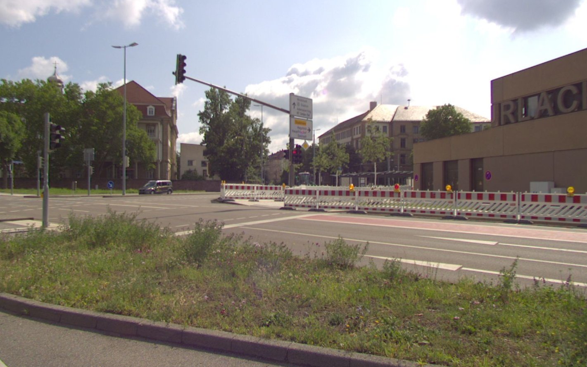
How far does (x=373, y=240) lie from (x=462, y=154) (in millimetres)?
21480

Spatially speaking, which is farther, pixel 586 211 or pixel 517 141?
pixel 517 141

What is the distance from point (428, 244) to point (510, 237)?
2.30 m

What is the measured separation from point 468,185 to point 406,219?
49.1 feet

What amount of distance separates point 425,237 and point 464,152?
2012 cm

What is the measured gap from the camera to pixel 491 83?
26126 mm

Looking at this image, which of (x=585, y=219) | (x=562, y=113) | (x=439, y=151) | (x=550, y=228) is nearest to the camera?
(x=550, y=228)

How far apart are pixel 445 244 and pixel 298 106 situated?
583 inches

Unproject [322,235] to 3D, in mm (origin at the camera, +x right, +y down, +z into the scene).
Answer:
(731, 1329, 10985)

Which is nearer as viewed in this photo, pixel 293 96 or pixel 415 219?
pixel 415 219

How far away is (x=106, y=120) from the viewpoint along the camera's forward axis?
68.1m

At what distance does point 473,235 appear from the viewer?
1107cm

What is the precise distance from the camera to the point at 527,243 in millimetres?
9686

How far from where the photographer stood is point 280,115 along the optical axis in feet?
73.2

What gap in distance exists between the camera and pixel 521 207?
2203 cm

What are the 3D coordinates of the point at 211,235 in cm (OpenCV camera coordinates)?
(-223, 137, 1108)

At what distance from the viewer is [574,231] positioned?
11761mm

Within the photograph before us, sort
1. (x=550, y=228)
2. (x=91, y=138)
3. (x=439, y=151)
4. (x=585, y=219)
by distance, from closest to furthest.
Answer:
(x=550, y=228) → (x=585, y=219) → (x=439, y=151) → (x=91, y=138)

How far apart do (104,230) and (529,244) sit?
30.5ft

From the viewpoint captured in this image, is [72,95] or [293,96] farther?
[72,95]

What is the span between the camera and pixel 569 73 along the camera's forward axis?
2105cm

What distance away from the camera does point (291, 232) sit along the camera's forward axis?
11.5 meters

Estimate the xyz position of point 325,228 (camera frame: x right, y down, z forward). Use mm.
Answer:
(932, 1313, 12480)
